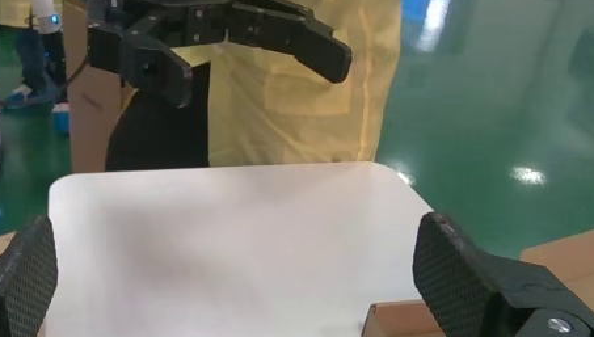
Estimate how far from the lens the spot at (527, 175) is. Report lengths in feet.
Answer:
9.5 ft
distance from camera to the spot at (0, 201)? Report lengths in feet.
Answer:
6.8 ft
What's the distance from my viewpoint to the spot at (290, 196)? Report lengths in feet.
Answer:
3.0 ft
